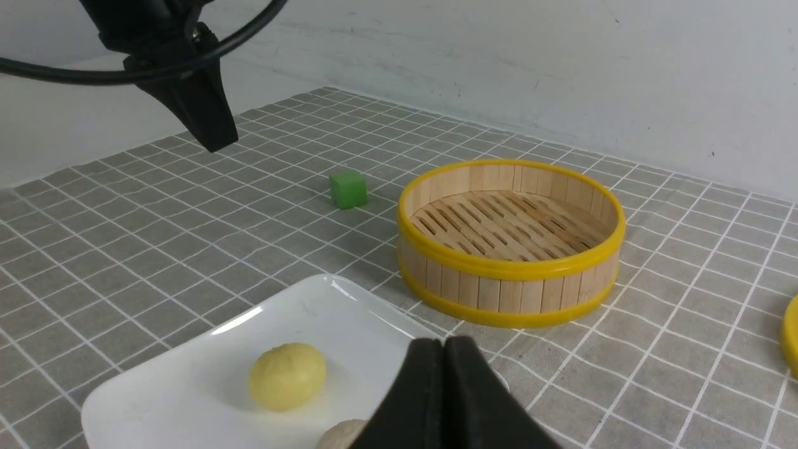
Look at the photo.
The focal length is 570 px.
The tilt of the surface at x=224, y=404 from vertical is 88 degrees.
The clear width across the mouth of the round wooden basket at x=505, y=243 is 210 millimeters.
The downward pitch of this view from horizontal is 30 degrees.
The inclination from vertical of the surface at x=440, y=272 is 1 degree.
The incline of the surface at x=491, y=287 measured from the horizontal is 86 degrees.
